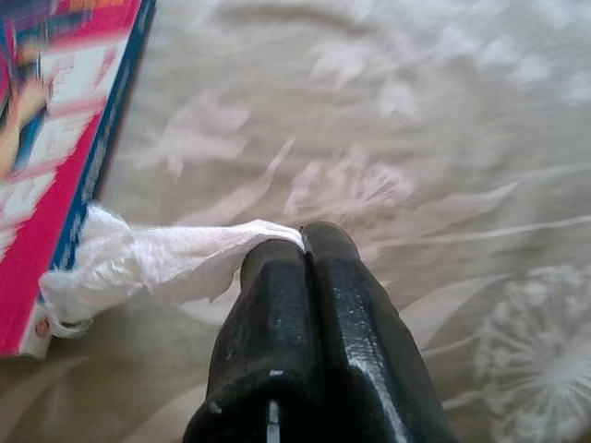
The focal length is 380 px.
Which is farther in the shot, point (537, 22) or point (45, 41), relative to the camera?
point (537, 22)

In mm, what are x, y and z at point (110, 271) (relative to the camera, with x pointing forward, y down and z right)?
(125, 17, -62)

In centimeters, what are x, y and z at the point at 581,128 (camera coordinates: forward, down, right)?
(18.3, -4.5, 14.2)

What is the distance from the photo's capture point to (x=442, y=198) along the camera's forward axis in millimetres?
164

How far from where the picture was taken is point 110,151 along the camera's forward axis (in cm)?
16.0

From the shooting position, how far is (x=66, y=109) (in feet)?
0.504

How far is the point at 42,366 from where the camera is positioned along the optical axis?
0.412 ft

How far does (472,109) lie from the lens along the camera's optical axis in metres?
0.184

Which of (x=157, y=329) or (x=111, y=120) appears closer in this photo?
(x=157, y=329)

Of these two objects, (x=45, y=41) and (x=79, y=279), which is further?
(x=45, y=41)

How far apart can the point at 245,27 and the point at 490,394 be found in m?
0.206

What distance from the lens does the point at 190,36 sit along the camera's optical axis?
190 millimetres

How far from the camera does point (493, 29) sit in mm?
206

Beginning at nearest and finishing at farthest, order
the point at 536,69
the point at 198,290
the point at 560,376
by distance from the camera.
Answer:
the point at 198,290, the point at 560,376, the point at 536,69

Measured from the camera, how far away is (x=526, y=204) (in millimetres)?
167

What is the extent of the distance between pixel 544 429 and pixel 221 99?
197 millimetres

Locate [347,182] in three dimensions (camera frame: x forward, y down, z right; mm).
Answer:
(164, -16, 23)

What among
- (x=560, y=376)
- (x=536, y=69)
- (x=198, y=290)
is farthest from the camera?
(x=536, y=69)

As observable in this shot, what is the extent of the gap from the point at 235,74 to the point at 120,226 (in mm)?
93

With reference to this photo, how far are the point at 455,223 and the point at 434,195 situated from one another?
1.5 cm

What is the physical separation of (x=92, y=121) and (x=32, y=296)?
2.91 inches

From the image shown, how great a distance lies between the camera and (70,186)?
13.9cm

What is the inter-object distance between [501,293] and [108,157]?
17.5cm
